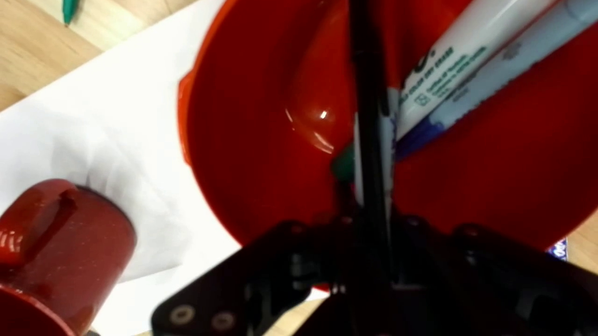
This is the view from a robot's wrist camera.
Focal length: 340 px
What's the distance from my viewpoint to the white marker located at 450,69, in cm? Say it as you would aloud.
twelve centimetres
please estimate depth for the slim black pen located at 372,144
[cm] Say it as you would aloud.
thirteen centimetres
The glossy red bowl located at 254,121 or the paler marker located at 502,74: which one is farther away from the camera?
the glossy red bowl
Compute the depth of pixel 568,207 in camera coordinates. [cm] Say it as you would aloud.
twelve centimetres
